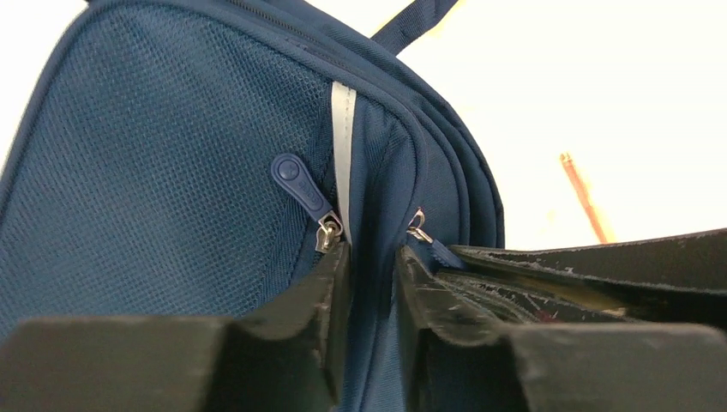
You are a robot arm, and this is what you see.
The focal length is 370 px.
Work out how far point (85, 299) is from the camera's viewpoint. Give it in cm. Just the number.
14.6
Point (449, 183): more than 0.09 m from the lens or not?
yep
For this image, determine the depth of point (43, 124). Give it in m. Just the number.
0.140
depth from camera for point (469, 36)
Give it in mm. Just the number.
296
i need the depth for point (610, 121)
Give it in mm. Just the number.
327
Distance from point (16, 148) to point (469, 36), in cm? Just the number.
28.9
